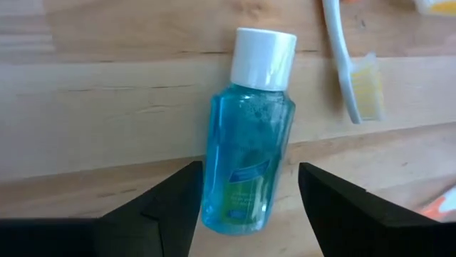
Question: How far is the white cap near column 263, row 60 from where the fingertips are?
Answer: It's 5.2 centimeters.

